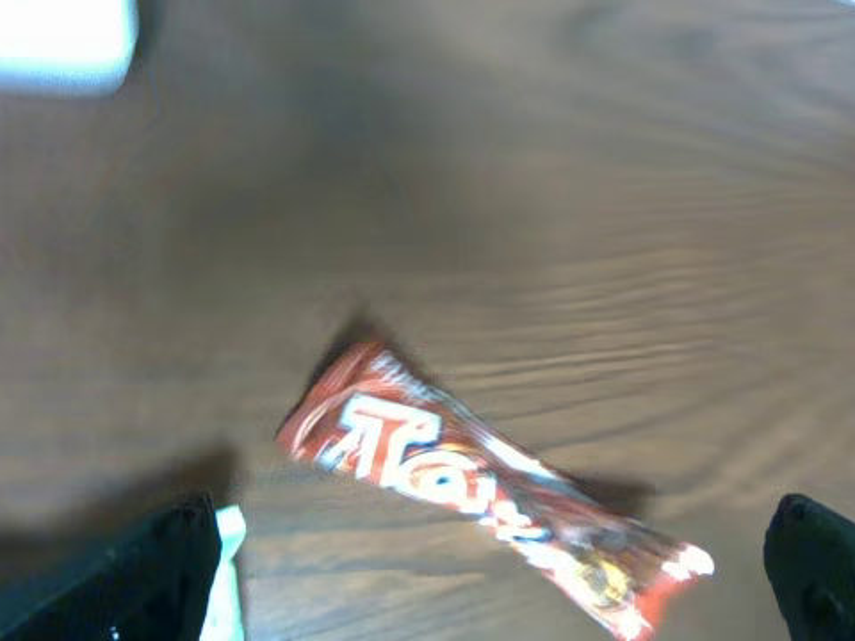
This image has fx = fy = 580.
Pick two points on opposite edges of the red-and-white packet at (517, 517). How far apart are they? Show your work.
Real size ≈ 17.4 cm
Edges: (311, 382), (661, 611)
Size in the image = sqrt((661 - 311)^2 + (611 - 382)^2) = 418 px
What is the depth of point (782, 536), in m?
0.091
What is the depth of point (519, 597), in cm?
23.8
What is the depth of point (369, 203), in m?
0.237
